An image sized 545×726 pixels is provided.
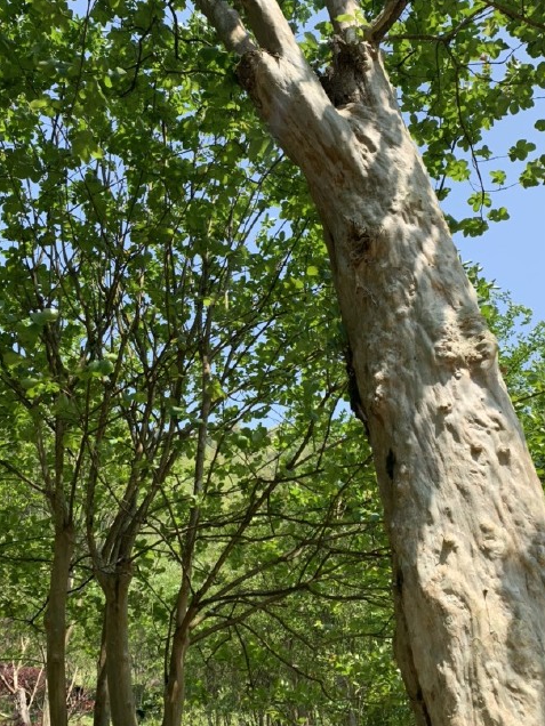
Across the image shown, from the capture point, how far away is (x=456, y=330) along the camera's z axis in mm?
1891

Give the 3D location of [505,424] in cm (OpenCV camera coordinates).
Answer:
(62, 16, 178)

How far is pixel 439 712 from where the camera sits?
4.96 feet

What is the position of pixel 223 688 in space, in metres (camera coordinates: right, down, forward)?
(-1.27, 8.24, 16.98)

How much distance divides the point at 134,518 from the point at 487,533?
3429 millimetres

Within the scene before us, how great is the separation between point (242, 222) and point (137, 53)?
5.40 ft

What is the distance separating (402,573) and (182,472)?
3974 mm

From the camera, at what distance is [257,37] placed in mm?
2723

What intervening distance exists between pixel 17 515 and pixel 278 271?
435cm

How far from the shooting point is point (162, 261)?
5288 mm

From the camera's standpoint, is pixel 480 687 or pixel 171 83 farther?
pixel 171 83

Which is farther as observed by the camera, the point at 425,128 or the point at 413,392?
the point at 425,128

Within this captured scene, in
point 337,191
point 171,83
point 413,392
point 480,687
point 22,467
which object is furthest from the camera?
point 22,467

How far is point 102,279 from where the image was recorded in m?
4.80

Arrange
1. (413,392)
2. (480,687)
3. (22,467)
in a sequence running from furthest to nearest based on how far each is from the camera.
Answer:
(22,467) > (413,392) > (480,687)

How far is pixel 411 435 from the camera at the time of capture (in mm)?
1788

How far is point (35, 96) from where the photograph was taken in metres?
3.70

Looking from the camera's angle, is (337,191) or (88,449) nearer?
(337,191)

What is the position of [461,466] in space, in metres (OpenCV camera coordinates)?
(0.48, 0.26, 1.70)

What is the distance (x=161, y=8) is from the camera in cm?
340

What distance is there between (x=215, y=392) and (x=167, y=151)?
1825 mm

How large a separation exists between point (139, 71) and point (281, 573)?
437 cm

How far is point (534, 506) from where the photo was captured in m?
1.67
